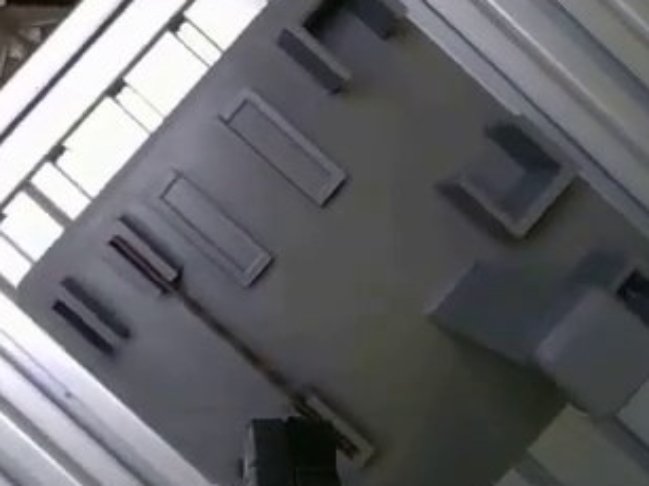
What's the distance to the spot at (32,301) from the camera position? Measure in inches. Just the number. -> 13.7
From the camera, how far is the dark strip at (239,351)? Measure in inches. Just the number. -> 14.2
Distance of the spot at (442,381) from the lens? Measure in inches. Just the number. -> 14.9
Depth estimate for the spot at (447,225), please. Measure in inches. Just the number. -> 14.7
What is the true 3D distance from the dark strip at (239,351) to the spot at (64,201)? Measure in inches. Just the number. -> 4.0
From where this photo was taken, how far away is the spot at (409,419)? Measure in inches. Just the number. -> 14.8
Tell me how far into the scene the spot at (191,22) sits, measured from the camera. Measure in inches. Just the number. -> 14.3
